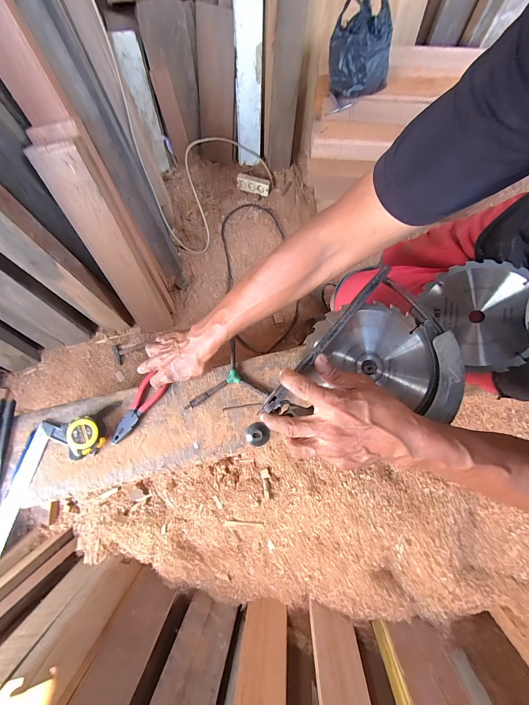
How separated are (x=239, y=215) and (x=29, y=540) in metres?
1.531

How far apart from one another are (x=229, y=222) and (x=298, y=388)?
118.6cm

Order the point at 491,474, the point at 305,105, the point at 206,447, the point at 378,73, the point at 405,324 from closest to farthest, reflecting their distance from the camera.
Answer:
the point at 491,474 < the point at 405,324 < the point at 206,447 < the point at 378,73 < the point at 305,105

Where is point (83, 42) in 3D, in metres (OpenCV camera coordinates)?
(-0.508, -0.870, 0.734)

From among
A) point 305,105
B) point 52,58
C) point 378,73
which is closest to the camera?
point 52,58

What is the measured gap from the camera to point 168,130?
1.230m

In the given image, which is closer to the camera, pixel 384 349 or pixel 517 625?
pixel 384 349

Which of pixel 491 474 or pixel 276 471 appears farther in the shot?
pixel 276 471

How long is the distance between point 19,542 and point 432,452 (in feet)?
4.475

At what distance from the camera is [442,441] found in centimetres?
27.9

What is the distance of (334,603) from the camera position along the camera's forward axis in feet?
2.201

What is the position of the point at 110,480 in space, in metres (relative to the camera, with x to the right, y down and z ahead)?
(-0.306, 0.253, 0.530)

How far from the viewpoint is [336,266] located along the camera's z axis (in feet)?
1.060

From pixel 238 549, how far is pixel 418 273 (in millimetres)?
836

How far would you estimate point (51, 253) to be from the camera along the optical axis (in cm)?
78.1

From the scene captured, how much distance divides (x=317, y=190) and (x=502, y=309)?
88.8cm

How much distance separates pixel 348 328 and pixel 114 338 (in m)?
1.119

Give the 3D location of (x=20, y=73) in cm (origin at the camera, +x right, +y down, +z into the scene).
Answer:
(-57.6, -65.9, 61.6)

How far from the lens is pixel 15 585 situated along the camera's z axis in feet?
2.561

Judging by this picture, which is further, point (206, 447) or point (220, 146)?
point (220, 146)

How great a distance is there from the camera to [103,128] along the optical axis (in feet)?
2.520

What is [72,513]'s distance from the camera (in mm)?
943

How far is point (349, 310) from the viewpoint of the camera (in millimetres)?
333
